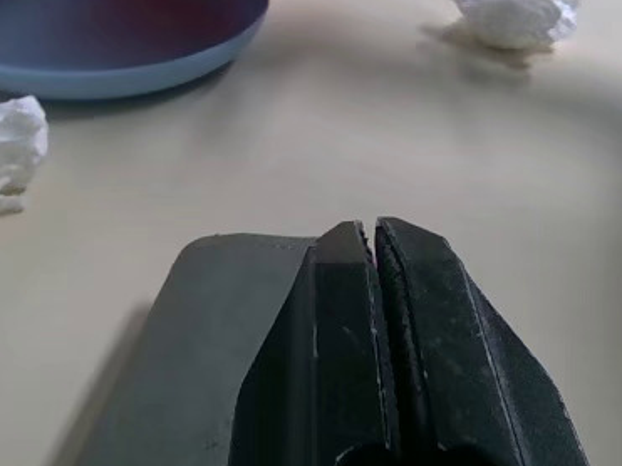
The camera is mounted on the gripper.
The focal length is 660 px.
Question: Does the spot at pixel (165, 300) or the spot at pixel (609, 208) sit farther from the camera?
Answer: the spot at pixel (609, 208)

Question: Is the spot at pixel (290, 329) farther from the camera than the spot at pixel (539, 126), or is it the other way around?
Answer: the spot at pixel (539, 126)

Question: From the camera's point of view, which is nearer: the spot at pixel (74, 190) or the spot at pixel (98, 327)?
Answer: the spot at pixel (98, 327)

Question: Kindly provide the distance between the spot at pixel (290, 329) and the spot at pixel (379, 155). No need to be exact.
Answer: approximately 0.23 m

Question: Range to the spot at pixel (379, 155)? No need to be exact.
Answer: approximately 0.30 m

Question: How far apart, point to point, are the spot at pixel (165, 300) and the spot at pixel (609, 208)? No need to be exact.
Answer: approximately 0.20 m

